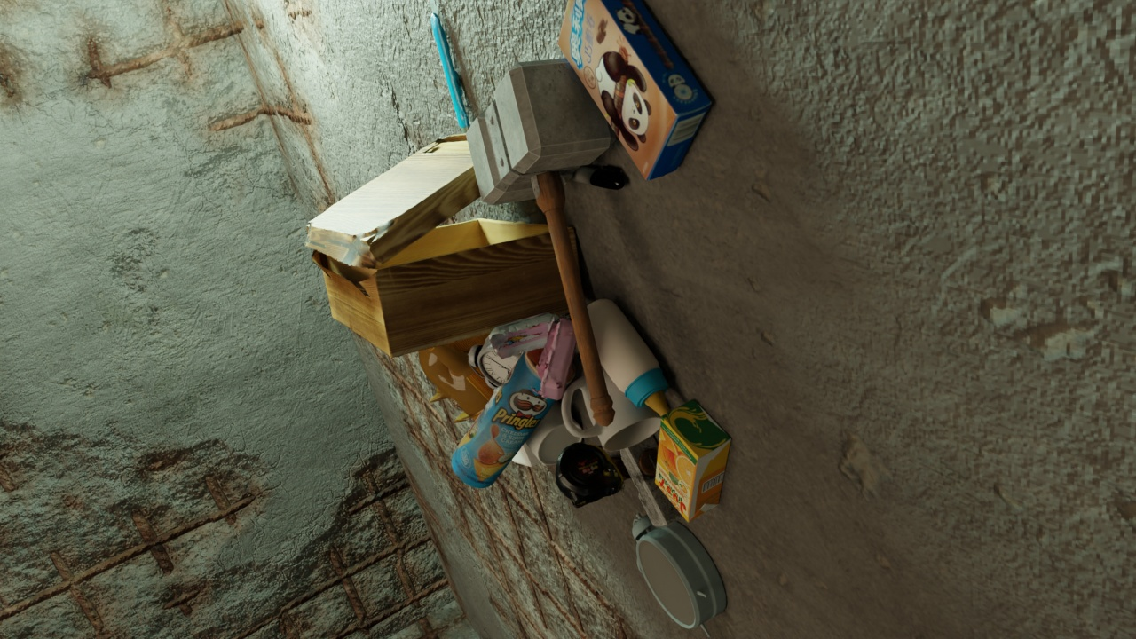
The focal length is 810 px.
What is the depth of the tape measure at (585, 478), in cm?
96.4
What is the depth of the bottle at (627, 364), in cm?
84.0
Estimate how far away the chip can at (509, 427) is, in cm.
109.0
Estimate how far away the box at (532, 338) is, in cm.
90.1
